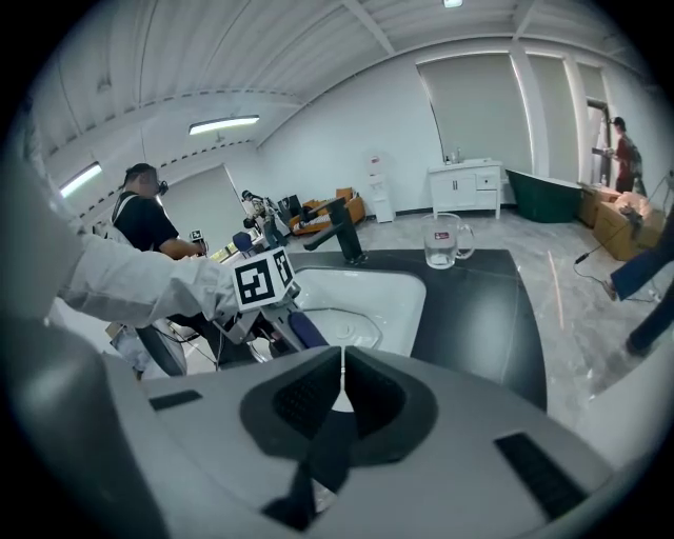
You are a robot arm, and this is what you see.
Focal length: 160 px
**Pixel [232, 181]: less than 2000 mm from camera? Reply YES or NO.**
NO

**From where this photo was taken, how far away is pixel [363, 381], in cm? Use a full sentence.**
The camera sees pixel [363, 381] at a depth of 7.9 cm.

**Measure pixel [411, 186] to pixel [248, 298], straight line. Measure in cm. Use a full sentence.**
distance from pixel [411, 186] to pixel [248, 298] is roughly 301.6 cm

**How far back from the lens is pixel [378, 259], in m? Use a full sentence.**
The z-distance from the camera to pixel [378, 259] is 0.424 m.

